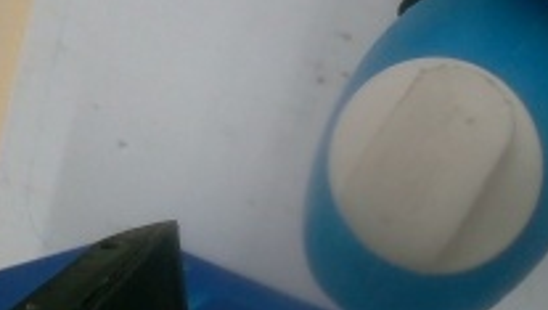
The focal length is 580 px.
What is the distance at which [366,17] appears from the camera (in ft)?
1.199

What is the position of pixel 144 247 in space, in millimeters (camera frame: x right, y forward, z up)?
(-19, 90, -14)

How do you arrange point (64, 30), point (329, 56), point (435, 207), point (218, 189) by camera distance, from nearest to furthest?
point (435, 207) < point (329, 56) < point (218, 189) < point (64, 30)

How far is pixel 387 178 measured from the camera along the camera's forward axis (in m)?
0.075

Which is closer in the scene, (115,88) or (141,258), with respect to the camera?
(141,258)

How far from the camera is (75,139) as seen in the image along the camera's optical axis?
44.4 cm

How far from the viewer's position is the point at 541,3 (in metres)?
0.102

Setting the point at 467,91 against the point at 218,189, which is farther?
the point at 218,189

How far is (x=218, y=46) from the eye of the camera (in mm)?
401

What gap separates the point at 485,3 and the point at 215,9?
0.312m

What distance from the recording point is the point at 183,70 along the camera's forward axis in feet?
1.348

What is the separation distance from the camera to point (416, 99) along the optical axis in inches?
3.01

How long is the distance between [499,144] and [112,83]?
38.9 centimetres

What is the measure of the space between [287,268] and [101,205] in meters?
0.144

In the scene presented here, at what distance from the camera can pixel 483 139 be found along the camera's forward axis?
0.229 ft

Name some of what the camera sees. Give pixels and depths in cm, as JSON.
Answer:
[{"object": "white cap", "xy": [432, 181], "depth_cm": 7.2}]

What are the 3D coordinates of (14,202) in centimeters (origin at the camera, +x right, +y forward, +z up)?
(-18.8, 46.6, -3.7)

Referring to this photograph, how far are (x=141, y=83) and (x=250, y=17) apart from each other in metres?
0.090
